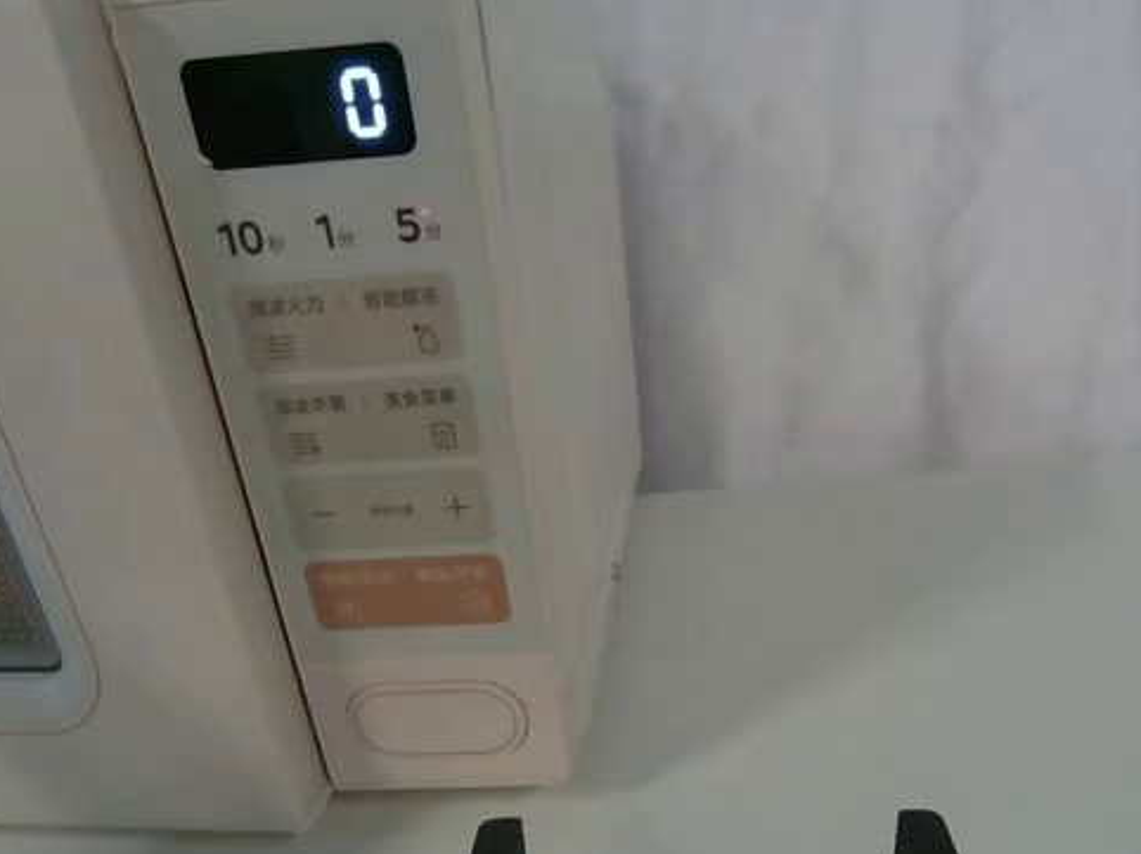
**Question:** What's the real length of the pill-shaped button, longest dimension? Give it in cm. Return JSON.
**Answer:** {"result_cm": 5.4}

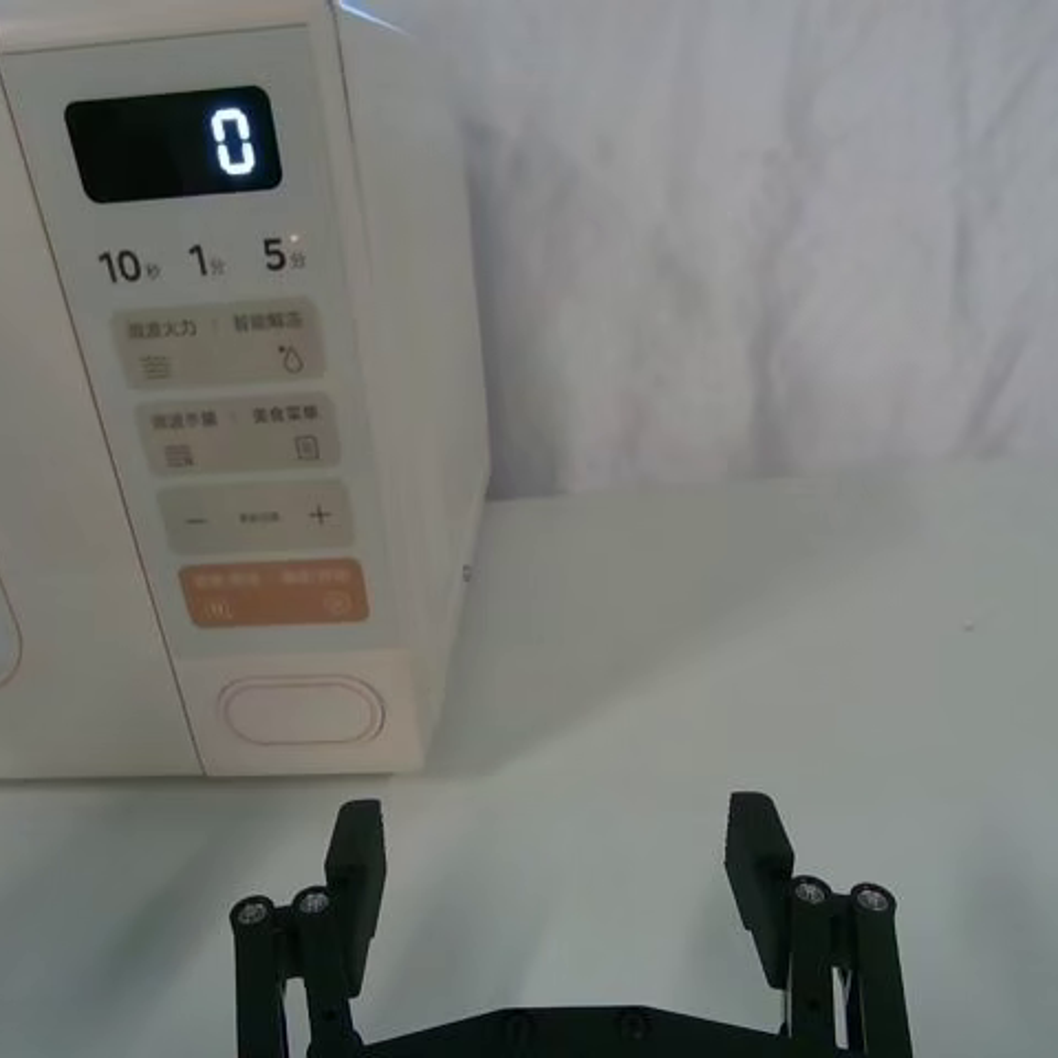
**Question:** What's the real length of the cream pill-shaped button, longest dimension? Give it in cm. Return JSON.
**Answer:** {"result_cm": 5.5}

